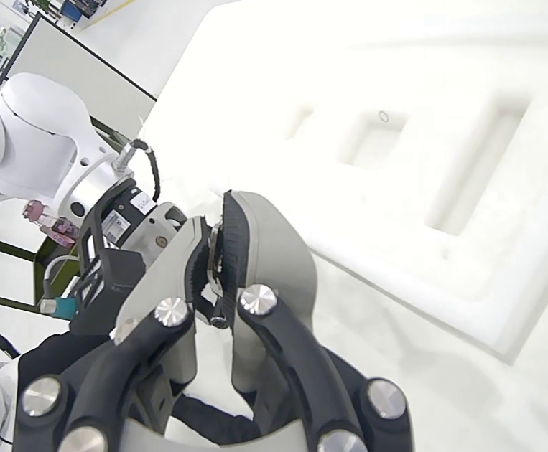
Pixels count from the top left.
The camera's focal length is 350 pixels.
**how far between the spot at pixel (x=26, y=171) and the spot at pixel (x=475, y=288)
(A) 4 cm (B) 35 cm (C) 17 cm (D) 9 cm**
B

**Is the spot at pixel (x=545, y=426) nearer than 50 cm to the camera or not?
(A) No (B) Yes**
B

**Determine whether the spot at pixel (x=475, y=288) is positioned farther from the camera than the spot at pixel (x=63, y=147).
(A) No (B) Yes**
A

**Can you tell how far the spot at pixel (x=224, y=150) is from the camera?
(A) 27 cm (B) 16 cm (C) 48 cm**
C

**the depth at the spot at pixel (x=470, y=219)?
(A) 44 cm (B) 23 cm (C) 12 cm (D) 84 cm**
B

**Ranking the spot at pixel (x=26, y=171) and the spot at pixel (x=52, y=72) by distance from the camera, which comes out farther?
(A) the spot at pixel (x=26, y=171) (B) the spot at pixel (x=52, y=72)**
B

